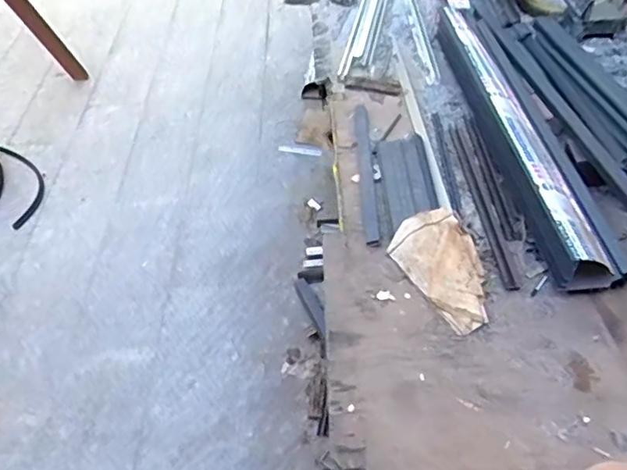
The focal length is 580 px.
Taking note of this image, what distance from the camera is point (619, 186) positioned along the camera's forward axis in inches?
53.03

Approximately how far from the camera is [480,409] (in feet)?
3.20

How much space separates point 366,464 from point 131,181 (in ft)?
6.45

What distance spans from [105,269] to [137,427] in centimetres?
68.6

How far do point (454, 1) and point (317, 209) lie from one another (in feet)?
3.06

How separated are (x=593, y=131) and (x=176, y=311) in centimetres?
144.6

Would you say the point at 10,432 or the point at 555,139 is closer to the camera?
the point at 555,139

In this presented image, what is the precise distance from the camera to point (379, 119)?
62.83 inches

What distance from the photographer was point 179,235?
2318 millimetres

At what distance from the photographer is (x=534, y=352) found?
3.462 feet

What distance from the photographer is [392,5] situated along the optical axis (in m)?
2.11

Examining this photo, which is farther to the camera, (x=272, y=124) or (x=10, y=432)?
(x=272, y=124)

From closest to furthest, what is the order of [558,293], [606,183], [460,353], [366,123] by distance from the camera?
1. [460,353]
2. [558,293]
3. [606,183]
4. [366,123]

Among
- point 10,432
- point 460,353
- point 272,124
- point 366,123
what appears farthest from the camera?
point 272,124

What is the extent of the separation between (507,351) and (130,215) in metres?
1.78

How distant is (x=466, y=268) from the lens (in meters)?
1.17

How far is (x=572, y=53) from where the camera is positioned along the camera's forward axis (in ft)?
6.30

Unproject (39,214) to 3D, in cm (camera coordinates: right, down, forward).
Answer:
(-113.5, -8.6, 241.3)

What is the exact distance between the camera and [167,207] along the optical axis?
242.9 centimetres

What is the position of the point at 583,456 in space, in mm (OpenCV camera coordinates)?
(437, 358, 919)

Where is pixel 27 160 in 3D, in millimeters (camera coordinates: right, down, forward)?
(-1299, -339, 2648)

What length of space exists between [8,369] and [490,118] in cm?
168.2

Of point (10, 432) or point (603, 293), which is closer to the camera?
point (603, 293)
